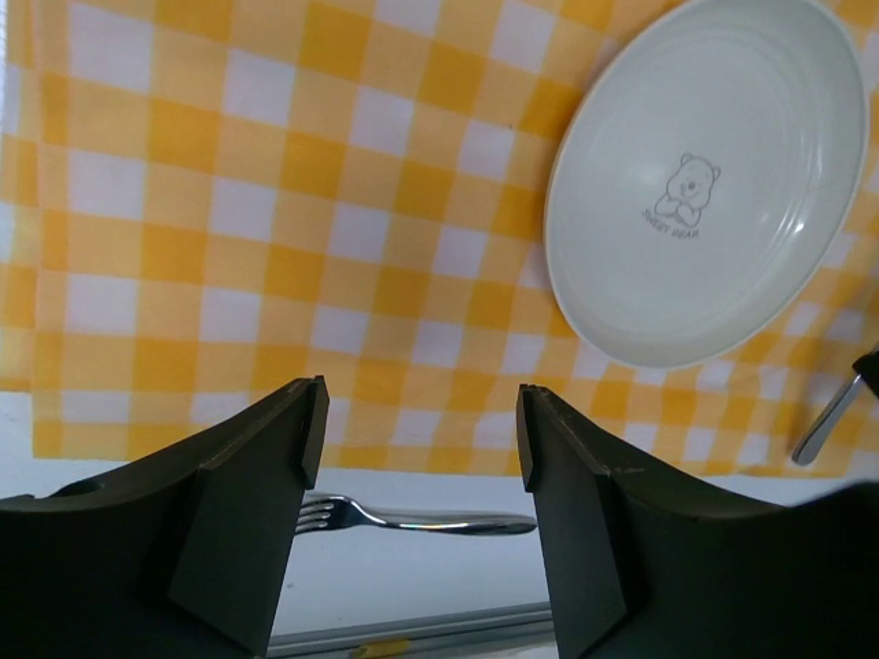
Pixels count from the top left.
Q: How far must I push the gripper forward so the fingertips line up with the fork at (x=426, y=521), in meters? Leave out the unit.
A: 0.047
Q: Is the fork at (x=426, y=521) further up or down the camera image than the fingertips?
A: down
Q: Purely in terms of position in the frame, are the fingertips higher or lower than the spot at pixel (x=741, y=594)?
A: higher
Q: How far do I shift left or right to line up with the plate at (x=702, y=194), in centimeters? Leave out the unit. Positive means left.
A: -15.3
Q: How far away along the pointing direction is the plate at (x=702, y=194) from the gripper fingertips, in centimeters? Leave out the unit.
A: 17.2
